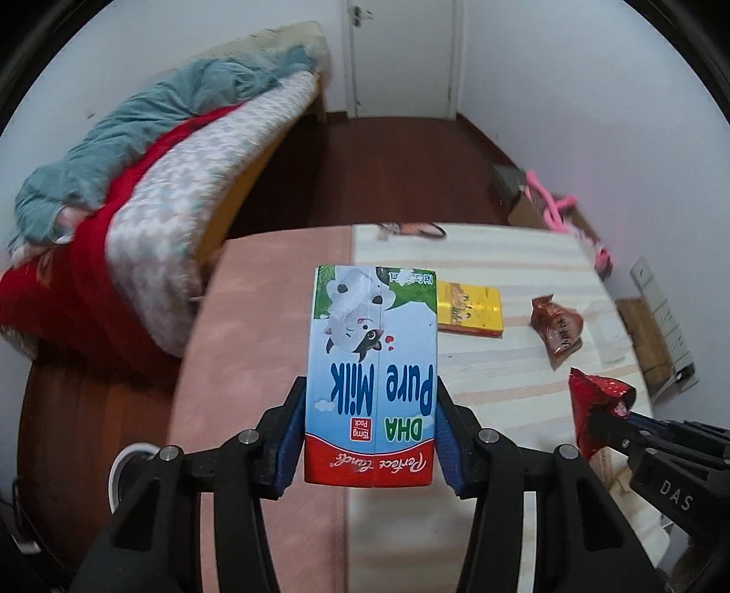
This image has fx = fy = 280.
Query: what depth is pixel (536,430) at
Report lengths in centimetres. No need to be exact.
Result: The camera is 23 cm from pixel (536,430).
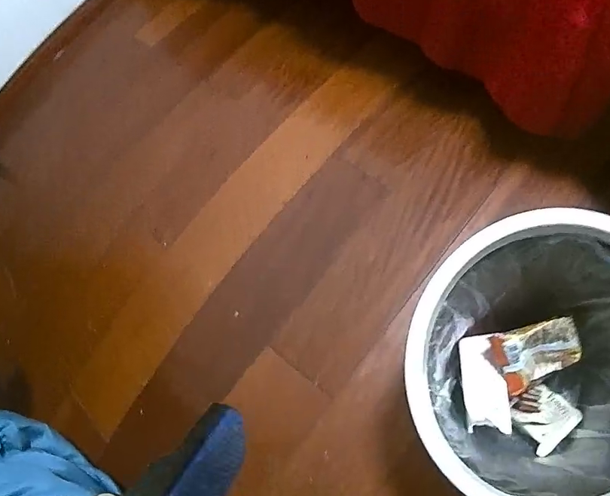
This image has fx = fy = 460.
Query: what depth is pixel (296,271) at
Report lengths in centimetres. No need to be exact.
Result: The camera is 69 cm from pixel (296,271).
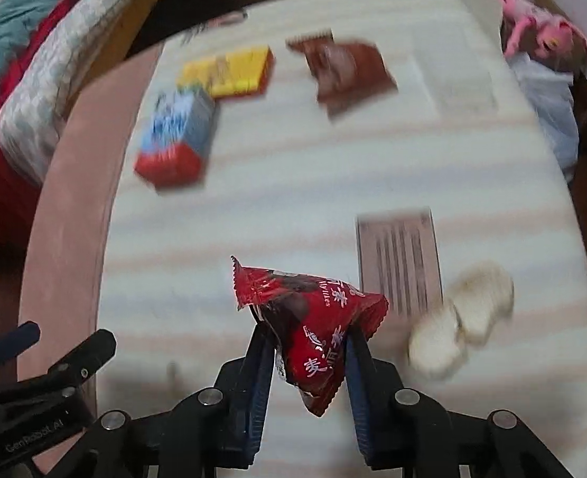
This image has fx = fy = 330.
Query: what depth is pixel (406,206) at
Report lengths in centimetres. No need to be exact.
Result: The camera is 20 cm from pixel (406,206).
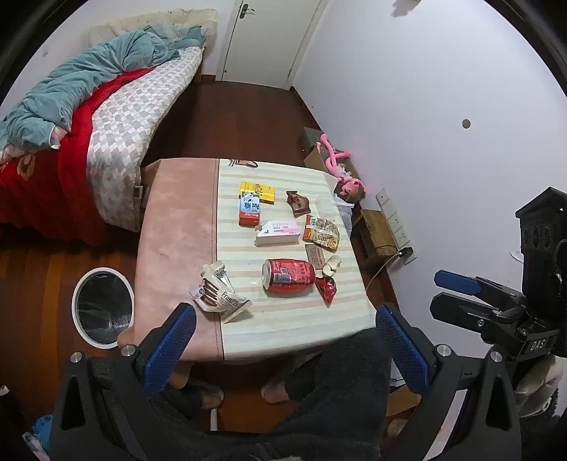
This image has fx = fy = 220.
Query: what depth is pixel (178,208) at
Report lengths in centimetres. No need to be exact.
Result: The camera is 52 cm from pixel (178,208).
